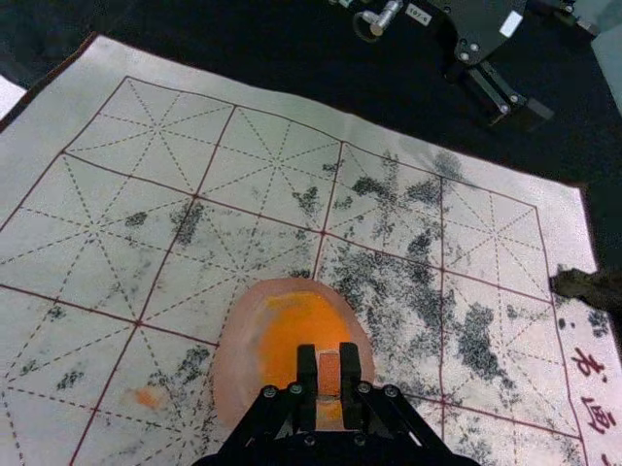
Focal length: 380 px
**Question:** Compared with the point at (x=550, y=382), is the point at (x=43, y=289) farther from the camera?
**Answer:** no

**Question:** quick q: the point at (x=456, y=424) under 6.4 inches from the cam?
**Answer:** no

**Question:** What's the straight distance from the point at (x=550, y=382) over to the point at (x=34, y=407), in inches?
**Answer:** about 12.7 inches

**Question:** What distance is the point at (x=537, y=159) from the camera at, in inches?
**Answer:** about 15.6 inches

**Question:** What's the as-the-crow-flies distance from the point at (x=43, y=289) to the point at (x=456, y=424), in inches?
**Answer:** about 10.5 inches

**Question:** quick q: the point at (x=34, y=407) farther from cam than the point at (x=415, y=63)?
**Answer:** no

